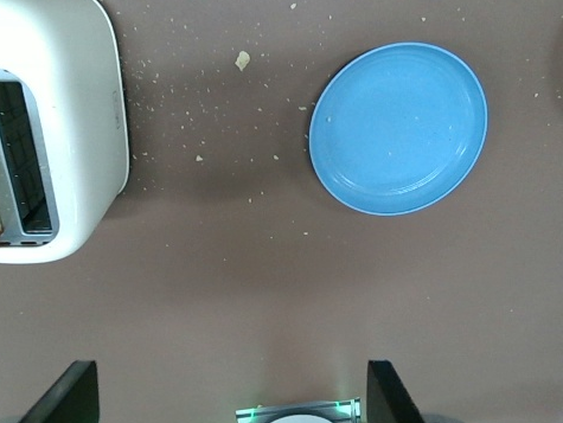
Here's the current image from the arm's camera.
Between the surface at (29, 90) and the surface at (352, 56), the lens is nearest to the surface at (29, 90).
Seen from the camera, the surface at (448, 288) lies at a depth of 637 mm.
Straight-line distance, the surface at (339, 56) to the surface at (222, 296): 341 mm.
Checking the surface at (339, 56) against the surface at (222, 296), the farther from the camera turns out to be the surface at (222, 296).
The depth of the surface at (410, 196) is 556 mm.
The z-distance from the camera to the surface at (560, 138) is 547 mm.
